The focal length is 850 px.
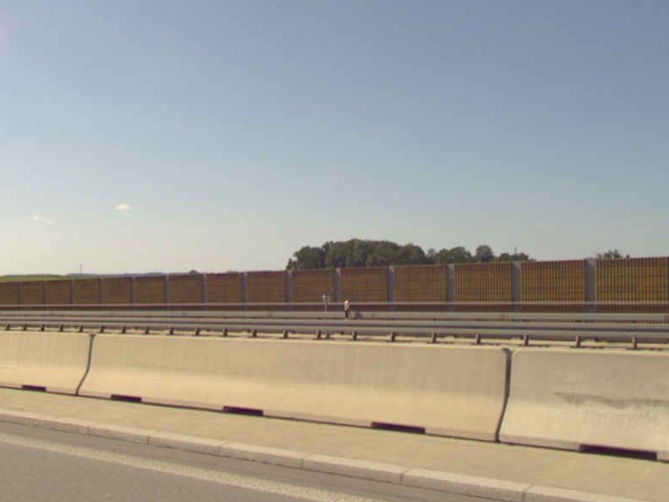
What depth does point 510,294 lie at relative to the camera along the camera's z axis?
76.9 ft

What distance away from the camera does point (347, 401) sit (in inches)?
332

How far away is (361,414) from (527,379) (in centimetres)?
168

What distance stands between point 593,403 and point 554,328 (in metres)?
14.5

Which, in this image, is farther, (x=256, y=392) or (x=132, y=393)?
(x=132, y=393)

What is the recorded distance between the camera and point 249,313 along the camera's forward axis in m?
29.0

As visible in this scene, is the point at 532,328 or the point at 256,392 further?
the point at 532,328

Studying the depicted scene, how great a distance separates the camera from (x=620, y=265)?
21721 mm

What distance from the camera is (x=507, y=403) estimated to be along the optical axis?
7.48 m

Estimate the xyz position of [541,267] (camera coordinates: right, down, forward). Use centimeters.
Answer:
(539, 43, 2290)

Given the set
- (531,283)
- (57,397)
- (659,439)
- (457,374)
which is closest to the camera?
(659,439)

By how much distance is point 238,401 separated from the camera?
9.18 meters

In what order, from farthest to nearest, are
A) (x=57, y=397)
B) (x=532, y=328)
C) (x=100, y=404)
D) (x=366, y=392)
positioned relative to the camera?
(x=532, y=328)
(x=57, y=397)
(x=100, y=404)
(x=366, y=392)

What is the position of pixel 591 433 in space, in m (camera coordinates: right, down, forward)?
(2.04, 1.43, 6.96)

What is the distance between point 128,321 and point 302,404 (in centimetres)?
2327

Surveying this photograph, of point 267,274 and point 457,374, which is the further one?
point 267,274

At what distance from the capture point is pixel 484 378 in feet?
25.2

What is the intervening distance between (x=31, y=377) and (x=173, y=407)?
9.95ft

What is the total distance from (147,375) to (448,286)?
15.3m

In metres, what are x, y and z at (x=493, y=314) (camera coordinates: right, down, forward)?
(4.06, 1.63, 22.41)

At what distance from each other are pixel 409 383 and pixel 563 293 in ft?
50.2

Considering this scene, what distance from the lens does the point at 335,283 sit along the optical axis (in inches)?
1063

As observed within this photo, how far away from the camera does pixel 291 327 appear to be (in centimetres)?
2615
